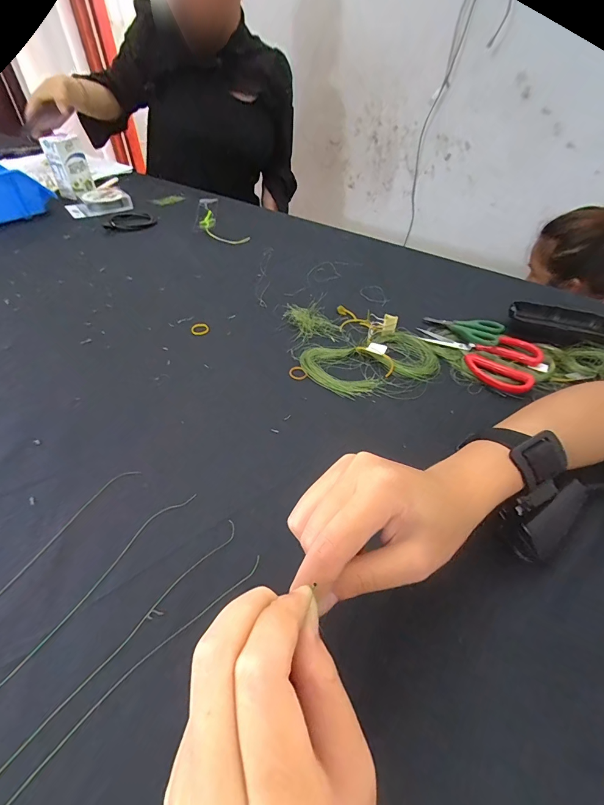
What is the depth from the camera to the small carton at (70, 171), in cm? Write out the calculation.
Opposite edges: (52, 134), (78, 199)
True size across the line of sight ≈ 14.8 cm
Size in the image = √((78 − 52)² + (199 − 134)²) = 70 px
Focal length ≈ 350 px
Depth = focal length × true size ÷ size in the image = 350 × 14.8 ÷ 70 = 74.0 cm
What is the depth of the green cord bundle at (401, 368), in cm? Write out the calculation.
Opposite edges: (306, 376), (436, 354)
True size across the line of sight ≈ 15.1 cm
Size in the image = √((436 − 306)² + (376 − 354)²) = 132 px
Depth = focal length × true size ÷ size in the image = 350 × 15.1 ÷ 132 = 40.0 cm
